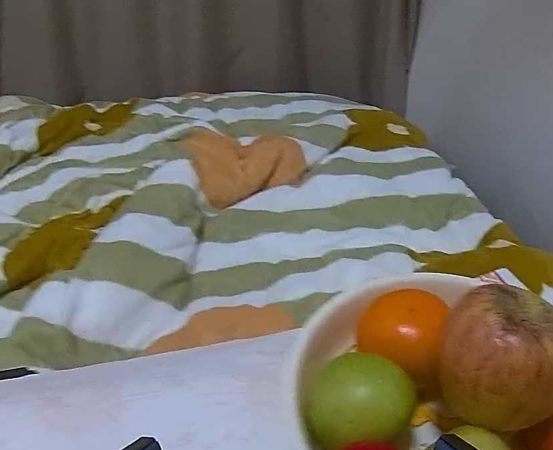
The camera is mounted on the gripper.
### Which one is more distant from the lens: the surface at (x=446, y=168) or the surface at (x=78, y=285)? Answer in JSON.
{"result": "surface at (x=446, y=168)"}

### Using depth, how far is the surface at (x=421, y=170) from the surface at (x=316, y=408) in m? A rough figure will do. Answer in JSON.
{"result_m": 0.73}

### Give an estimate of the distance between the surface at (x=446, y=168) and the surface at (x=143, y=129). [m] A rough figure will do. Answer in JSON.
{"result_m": 0.60}

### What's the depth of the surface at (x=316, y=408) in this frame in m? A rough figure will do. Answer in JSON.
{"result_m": 0.21}

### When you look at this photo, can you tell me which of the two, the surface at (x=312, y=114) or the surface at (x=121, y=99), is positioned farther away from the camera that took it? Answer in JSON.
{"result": "surface at (x=121, y=99)"}

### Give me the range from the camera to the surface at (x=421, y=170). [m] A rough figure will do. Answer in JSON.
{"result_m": 0.87}

